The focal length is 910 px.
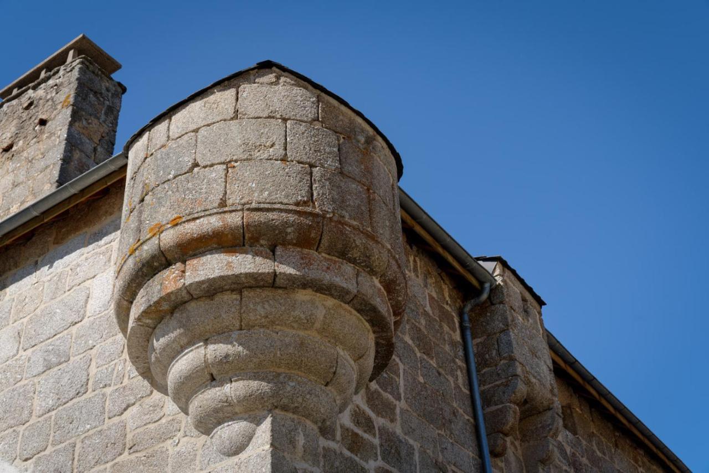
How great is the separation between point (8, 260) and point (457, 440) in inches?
120

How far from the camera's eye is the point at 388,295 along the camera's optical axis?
13.0 feet

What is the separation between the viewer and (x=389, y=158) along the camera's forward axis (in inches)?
175

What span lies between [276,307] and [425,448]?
171 centimetres

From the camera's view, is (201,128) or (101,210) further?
(101,210)

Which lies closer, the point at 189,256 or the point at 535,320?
the point at 189,256

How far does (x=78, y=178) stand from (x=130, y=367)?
4.21 ft

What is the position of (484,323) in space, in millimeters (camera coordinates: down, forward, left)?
(574, 6031, -864)

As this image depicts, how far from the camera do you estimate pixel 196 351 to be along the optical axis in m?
3.61

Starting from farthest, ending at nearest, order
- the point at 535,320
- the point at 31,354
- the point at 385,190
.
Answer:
1. the point at 535,320
2. the point at 31,354
3. the point at 385,190

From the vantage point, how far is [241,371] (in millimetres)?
3561

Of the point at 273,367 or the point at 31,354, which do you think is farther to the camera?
the point at 31,354

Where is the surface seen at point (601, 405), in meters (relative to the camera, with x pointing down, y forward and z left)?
(1.40, 7.54, -2.04)

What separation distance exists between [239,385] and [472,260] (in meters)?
2.69

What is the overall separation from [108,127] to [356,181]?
4213 millimetres

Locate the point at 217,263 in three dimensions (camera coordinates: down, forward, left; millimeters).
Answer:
(108, 3576, 536)

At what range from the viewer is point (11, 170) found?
24.5 ft

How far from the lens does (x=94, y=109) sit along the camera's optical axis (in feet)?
24.8

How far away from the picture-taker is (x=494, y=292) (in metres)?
6.09

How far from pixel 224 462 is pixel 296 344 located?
0.54 m

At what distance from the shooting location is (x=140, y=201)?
3.95 metres

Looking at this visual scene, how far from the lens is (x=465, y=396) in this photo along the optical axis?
567cm

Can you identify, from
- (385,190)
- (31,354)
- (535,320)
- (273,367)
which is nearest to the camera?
(273,367)
